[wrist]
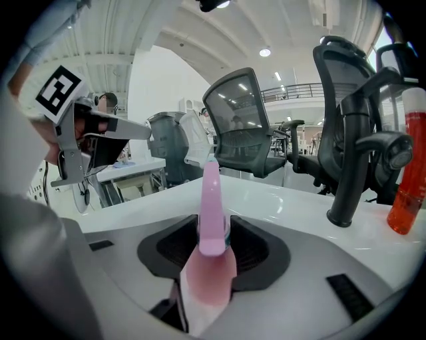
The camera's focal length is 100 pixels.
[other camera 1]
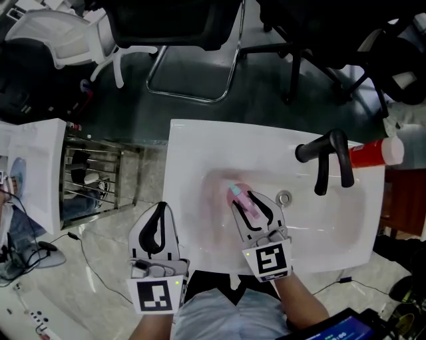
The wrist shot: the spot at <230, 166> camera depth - 69.3 cm
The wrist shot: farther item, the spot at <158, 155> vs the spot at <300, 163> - The spot at <158, 155>
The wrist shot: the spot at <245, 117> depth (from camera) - 55.1 cm
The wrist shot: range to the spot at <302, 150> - 382.7 cm
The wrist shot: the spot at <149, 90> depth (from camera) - 122.7 cm
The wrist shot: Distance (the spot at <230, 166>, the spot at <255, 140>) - 24.2 cm
